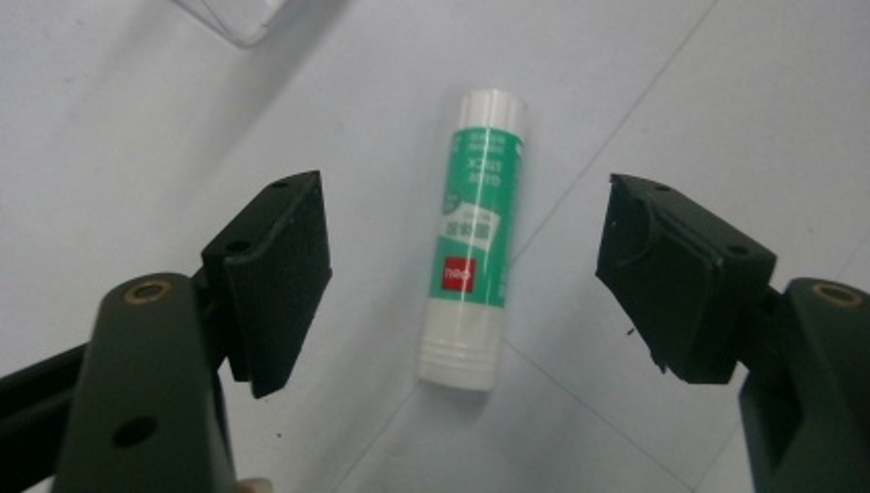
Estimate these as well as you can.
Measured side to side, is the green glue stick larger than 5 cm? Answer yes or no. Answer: no
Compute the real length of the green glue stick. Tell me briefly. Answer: Best guess, 9.4 cm.
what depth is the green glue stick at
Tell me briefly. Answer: It's roughly 13.3 cm from the lens.
